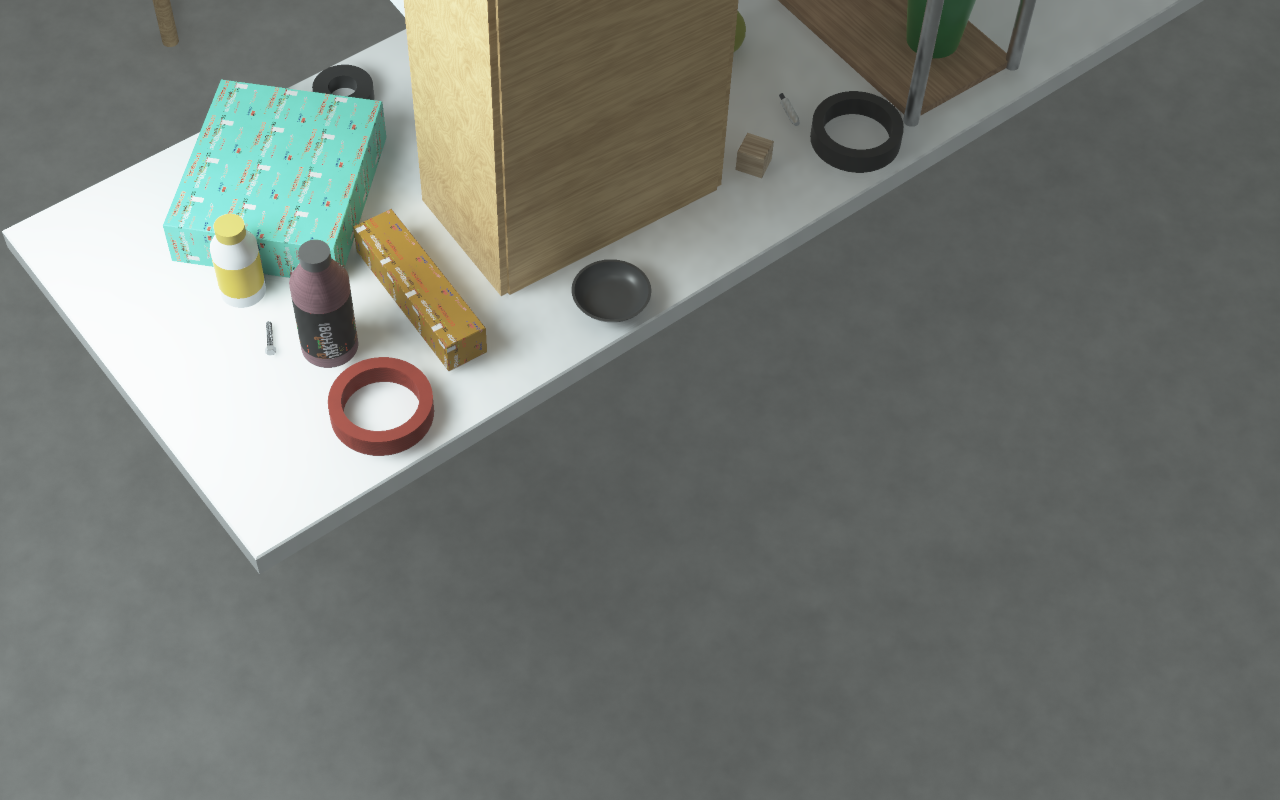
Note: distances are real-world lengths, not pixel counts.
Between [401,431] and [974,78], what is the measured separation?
0.790m

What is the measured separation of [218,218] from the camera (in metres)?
1.907

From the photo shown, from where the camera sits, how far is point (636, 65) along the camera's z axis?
184.4cm

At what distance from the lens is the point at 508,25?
5.560 feet

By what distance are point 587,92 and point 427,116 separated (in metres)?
0.189

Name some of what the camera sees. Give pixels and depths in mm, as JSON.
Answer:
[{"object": "bowl", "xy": [611, 290], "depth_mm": 1994}, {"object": "plug", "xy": [789, 110], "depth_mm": 2143}]

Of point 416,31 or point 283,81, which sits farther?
point 283,81

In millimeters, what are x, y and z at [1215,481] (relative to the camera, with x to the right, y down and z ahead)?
(848, 120, 2851)

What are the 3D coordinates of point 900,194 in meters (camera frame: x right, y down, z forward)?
(0.426, -0.336, 3.163)

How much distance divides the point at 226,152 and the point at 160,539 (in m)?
0.890

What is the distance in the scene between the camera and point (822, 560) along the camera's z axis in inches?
108.35

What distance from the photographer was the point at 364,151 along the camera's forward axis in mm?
2024

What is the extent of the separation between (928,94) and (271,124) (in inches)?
28.48

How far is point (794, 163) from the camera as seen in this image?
211.0 cm

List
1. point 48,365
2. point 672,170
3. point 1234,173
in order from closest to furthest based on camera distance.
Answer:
point 672,170 → point 48,365 → point 1234,173

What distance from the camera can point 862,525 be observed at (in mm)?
2788

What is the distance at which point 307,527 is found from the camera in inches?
71.76

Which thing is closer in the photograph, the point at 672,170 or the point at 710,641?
the point at 672,170
